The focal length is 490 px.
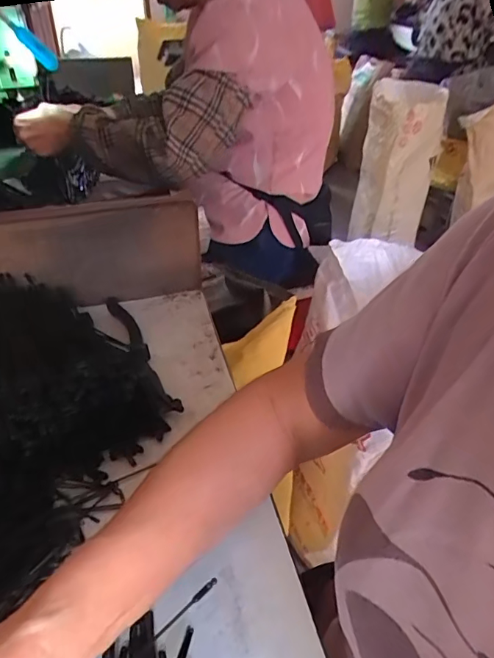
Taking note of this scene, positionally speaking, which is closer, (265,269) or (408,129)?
(265,269)

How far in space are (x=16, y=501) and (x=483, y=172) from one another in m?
1.639

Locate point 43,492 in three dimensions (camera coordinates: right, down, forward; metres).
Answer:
(-0.148, 0.119, 0.357)

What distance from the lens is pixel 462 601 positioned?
0.633 feet

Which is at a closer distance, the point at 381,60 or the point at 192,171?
the point at 192,171

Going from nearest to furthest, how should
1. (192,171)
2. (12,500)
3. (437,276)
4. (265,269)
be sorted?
(437,276) < (12,500) < (192,171) < (265,269)

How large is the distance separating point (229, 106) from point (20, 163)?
39.2cm

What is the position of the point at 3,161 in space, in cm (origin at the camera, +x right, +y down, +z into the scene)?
(-42.5, -29.3, 85.7)

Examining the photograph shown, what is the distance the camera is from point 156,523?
27.0 centimetres

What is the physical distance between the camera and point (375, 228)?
175.7 centimetres

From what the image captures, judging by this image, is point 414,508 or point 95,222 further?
point 95,222

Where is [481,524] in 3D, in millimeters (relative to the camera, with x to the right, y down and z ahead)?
(91, 76, 191)

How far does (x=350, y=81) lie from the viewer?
2.504 meters

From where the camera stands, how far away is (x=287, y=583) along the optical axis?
0.321m

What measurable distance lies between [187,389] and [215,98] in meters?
0.477

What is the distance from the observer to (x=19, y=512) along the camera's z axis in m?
0.344

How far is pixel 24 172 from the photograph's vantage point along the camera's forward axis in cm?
86.9

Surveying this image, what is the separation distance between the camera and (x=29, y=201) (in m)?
0.819

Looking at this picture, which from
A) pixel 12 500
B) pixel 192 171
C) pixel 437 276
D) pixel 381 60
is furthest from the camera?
pixel 381 60

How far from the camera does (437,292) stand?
0.250 metres

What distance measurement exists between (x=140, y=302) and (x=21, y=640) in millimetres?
398

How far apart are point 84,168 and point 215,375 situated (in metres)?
0.564

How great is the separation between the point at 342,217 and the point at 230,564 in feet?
7.467
